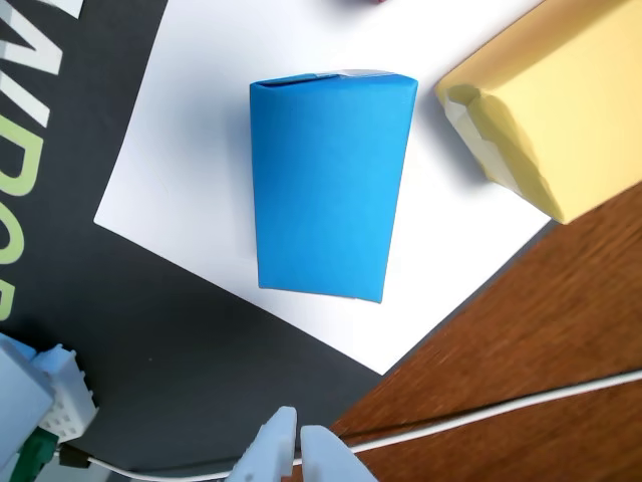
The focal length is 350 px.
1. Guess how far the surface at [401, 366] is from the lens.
Seen from the camera, the surface at [401, 366] lies at a depth of 8.5 inches.
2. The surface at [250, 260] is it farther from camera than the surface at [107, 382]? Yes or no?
No
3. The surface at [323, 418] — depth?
The range from the camera to the surface at [323, 418] is 9.7 inches.
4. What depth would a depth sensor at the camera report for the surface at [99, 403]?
From the lens, the surface at [99, 403] is about 10.4 inches away.
